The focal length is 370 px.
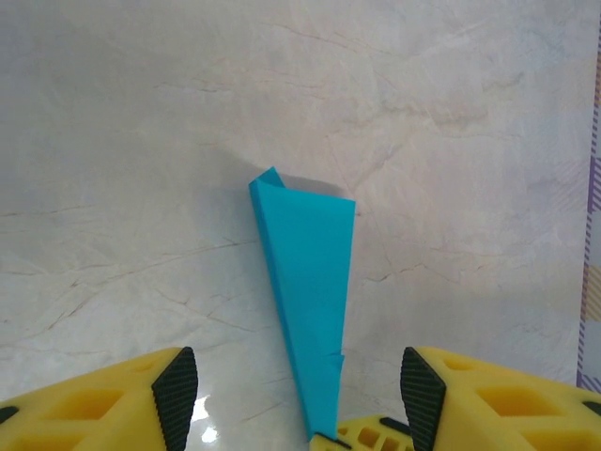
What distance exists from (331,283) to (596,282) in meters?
0.572

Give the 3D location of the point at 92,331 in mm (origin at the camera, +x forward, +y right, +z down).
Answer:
(159, -88, 45)

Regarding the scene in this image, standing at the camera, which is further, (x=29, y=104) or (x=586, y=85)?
(x=586, y=85)

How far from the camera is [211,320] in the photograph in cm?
19.2

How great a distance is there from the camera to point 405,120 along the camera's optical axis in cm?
28.1

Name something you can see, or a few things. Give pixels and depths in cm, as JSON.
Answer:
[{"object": "plane", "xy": [310, 282], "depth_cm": 22.3}]

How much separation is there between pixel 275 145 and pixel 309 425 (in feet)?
0.528

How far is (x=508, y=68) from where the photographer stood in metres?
0.380

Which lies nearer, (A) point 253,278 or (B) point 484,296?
(A) point 253,278

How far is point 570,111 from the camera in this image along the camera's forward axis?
489 millimetres

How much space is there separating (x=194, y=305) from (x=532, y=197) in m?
0.412

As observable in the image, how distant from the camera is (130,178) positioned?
0.545ft

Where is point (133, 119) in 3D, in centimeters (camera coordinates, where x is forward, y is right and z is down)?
(16.6, -7.3, -4.8)

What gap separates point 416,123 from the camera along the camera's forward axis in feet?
0.950

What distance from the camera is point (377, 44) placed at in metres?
0.260

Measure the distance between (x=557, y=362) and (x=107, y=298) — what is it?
0.561 m

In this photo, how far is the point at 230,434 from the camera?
0.657ft

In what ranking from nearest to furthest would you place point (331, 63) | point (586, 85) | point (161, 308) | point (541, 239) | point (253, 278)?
1. point (161, 308)
2. point (253, 278)
3. point (331, 63)
4. point (541, 239)
5. point (586, 85)
